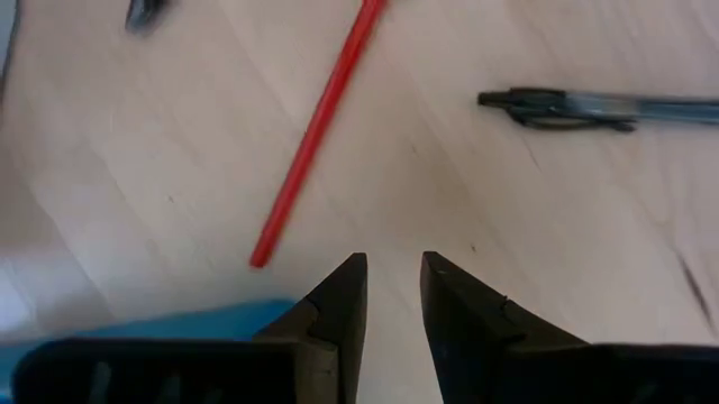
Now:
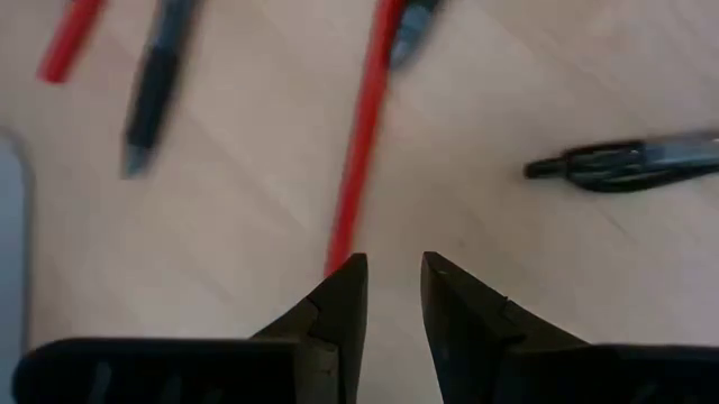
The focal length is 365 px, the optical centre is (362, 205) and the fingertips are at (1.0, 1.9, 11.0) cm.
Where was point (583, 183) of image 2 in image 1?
[519, 116]
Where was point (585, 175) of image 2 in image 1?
[521, 109]
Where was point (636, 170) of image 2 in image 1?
[557, 112]
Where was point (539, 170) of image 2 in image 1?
[488, 99]
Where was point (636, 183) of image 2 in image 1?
[557, 126]
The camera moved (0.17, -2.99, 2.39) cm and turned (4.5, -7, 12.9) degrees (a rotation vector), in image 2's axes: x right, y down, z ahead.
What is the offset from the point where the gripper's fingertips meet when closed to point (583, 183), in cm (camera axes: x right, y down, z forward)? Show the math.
In image 1: (519, 116)
Lens distortion: small
With the camera's turn undone = (519, 116) rotated by (-4.5, 7, -12.9) degrees = (549, 102)
Shift in y = 102 − 183 = -81 px
Pixels from centre = 102 − 205 = -103 px
Depth = (focal length × move down − pixels from centre × move ahead) / shift = (365 × (-2.99) − (-103) × 2.39) / (-81) = (-1091.35 − (-246.17)) / (-81) = -845.18 / (-81) = 10.4 cm
Right of the camera = (x − centre x) × depth / focal length = (583 − 362) × 10.4 / 365 = 6.3 cm
Down from the camera = (y − centre y) × depth / focal length = (183 − 205) × 10.4 / 365 = -0.6 cm
Offset = (right, down, depth) − fingertips = (6.3, -0.6, 10.4) − (1.0, 1.9, 11.0) = (5.3, -2.5, -0.6) cm
Between the fingers? no
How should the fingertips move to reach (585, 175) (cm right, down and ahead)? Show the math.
In image 1: (521, 109)
Lens distortion: small
With the camera's turn undone = (521, 109) rotated by (-4.5, 7, -12.9) degrees = (549, 95)
Shift in y = 95 − 175 = -80 px
Pixels from centre = 95 − 205 = -110 px
Depth = (focal length × move down − pixels from centre × move ahead) / shift = (365 × (-2.99) − (-110) × 2.39) / (-80) = (-1091.35 − (-262.9)) / (-80) = -828.45 / (-80) = 10.4 cm
Right of the camera = (x − centre x) × depth / focal length = (585 − 362) × 10.4 / 365 = 6.4 cm
Down from the camera = (y − centre y) × depth / focal length = (175 − 205) × 10.4 / 365 = -0.9 cm
Offset = (right, down, depth) − fingertips = (6.4, -0.9, 10.4) − (1.0, 1.9, 11.0) = (5.4, -2.8, -0.6) cm
Between the fingers? no
